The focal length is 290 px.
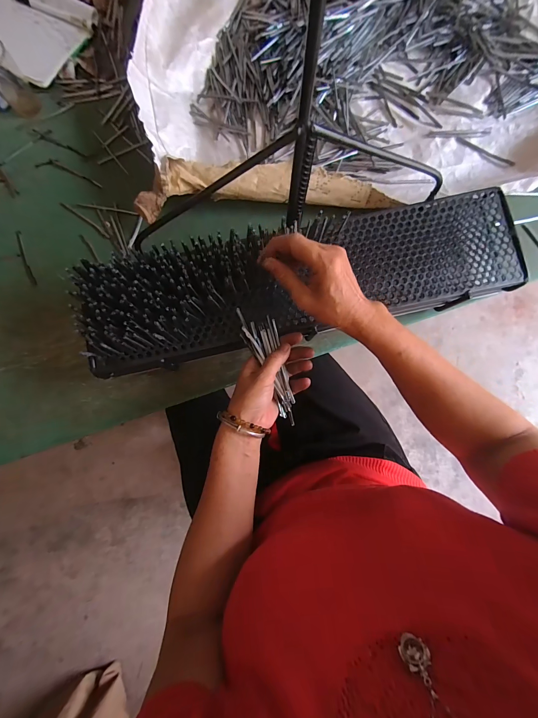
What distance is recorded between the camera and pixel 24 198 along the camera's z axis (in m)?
0.488

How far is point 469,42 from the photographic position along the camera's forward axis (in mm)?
506

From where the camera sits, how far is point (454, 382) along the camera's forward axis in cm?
30.5

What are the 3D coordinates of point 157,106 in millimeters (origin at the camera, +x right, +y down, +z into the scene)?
(-181, -410, 466)

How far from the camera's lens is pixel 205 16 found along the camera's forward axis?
0.509 m

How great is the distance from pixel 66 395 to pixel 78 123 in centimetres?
46.4

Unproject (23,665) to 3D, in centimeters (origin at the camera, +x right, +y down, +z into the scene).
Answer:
(-83.7, 104.4, 98.0)

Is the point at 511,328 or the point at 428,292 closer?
the point at 428,292

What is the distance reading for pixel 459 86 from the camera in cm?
51.0

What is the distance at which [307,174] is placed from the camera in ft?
1.021

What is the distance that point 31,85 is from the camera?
48.2cm

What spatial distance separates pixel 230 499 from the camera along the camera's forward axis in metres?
0.324

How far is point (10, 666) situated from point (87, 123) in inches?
63.94

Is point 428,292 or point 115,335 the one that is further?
point 428,292

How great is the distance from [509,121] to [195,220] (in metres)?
0.573

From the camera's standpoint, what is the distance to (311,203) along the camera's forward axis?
0.461 meters

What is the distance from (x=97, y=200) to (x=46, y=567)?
124.0 cm

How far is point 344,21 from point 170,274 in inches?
22.44

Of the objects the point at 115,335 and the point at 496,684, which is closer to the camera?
the point at 496,684

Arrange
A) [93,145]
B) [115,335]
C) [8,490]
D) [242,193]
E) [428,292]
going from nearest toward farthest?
[115,335], [428,292], [242,193], [93,145], [8,490]

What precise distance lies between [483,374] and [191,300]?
1.177m

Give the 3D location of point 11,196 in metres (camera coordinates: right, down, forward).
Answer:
(-0.436, -0.276, 0.488)

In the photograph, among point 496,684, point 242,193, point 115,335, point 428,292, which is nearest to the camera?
point 496,684
